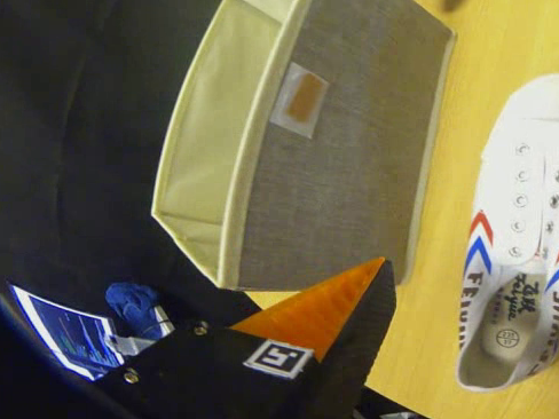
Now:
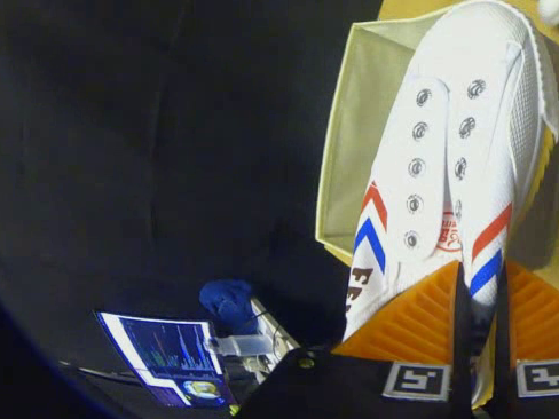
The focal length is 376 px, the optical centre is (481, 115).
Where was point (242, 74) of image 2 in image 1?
[160, 71]
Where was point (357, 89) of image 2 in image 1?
[218, 60]
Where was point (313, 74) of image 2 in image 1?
hidden
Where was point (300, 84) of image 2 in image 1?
hidden
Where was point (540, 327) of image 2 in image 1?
on the gripper
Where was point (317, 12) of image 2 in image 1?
hidden
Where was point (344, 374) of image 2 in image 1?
on the gripper
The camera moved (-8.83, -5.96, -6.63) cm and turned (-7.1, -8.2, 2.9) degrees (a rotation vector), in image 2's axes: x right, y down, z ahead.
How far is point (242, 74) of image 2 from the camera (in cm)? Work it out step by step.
Match in image 1: (160, 71)
Lens distortion: too large to triangulate
Depth ≈ 86.0 cm
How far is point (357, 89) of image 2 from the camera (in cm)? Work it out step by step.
Match in image 1: (218, 60)
Lens distortion: too large to triangulate
Depth ≈ 40.7 cm
